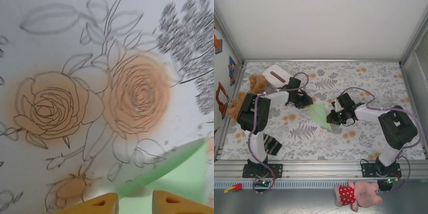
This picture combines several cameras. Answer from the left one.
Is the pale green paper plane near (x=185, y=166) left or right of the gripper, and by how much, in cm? 3.5 centimeters right
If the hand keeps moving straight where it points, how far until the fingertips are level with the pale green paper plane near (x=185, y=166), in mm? 45 millimeters
